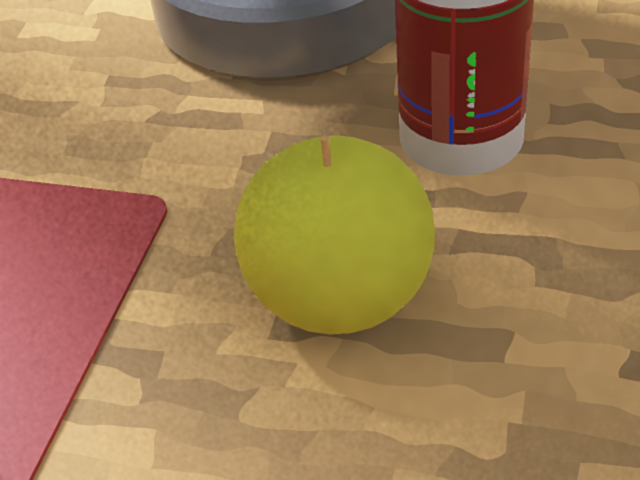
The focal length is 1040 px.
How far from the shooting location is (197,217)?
0.387 meters

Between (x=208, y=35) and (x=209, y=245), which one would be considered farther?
(x=208, y=35)

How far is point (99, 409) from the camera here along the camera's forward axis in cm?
32.7

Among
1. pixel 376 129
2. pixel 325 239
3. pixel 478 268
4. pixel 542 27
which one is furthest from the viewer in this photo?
pixel 542 27

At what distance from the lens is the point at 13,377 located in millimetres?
336

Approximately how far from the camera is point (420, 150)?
39.2 centimetres

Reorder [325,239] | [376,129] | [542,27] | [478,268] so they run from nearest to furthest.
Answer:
1. [325,239]
2. [478,268]
3. [376,129]
4. [542,27]

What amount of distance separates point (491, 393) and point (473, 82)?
0.362ft

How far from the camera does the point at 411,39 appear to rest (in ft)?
1.182

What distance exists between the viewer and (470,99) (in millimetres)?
366

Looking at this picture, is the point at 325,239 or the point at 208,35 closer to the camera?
the point at 325,239

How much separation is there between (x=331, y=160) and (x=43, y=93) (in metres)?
0.190

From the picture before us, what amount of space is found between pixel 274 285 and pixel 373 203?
0.039m

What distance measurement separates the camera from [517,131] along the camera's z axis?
389 millimetres

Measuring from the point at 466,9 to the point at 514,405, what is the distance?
129 mm

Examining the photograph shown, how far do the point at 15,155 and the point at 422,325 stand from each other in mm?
188

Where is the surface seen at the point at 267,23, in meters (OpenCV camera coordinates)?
(-0.021, -0.088, 0.421)

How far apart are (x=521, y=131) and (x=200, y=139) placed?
0.127m

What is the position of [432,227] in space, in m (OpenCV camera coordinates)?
(0.035, -0.004, 0.323)

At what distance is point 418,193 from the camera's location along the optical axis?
31.8cm

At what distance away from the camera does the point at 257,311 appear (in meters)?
0.351

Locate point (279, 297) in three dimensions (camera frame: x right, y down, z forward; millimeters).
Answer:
(-12, 17, 313)

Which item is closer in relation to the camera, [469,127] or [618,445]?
[618,445]
